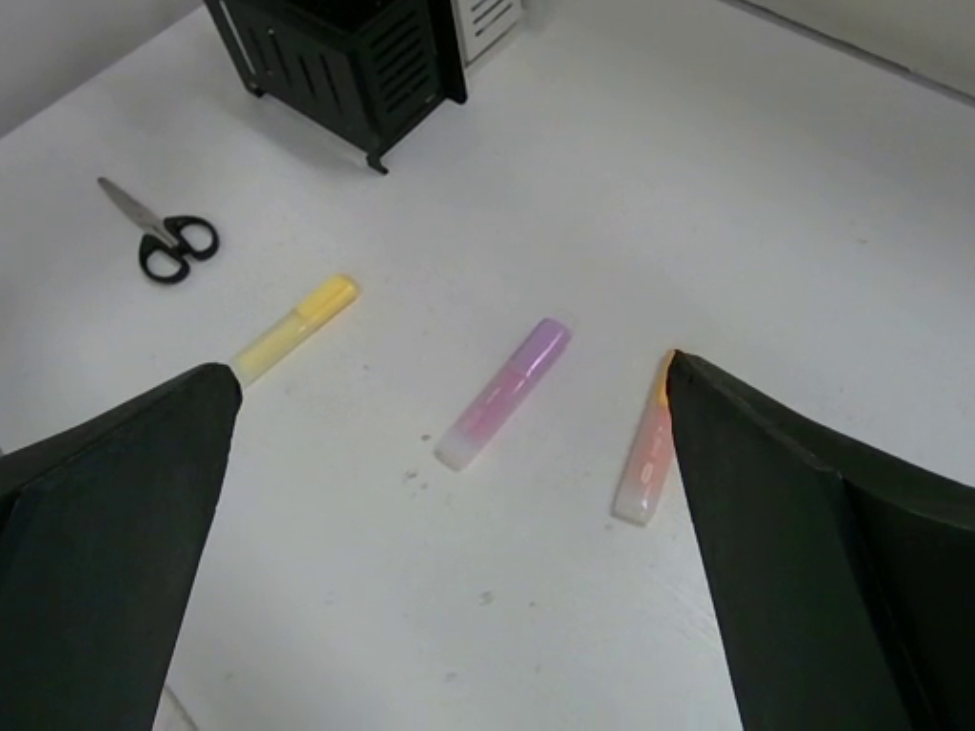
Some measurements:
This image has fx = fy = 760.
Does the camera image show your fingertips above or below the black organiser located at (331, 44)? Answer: The fingertips appear below the black organiser located at (331, 44) in the camera image.
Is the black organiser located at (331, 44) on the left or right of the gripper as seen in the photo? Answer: I'd say left.
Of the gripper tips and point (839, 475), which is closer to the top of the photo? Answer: The gripper tips are nearer the top of the photo than point (839, 475).
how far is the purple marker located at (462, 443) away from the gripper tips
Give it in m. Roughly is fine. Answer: Estimated at 0.35 m.
